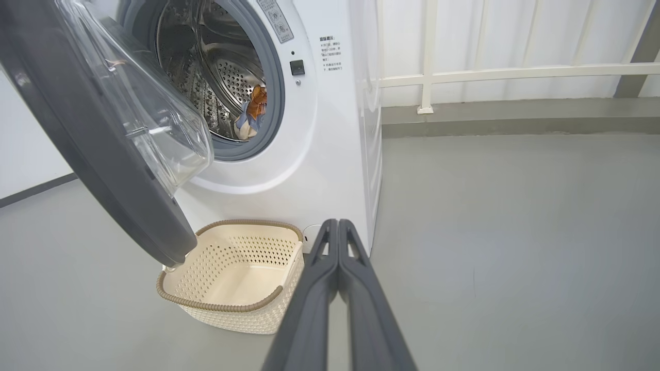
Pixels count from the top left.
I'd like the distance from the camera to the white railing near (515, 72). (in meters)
1.013
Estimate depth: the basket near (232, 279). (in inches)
25.0
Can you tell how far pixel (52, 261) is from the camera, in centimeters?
78.2
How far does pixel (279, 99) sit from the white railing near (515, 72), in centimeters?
107.2
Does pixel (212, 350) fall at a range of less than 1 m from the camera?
Yes.
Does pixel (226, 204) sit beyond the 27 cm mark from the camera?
Yes.
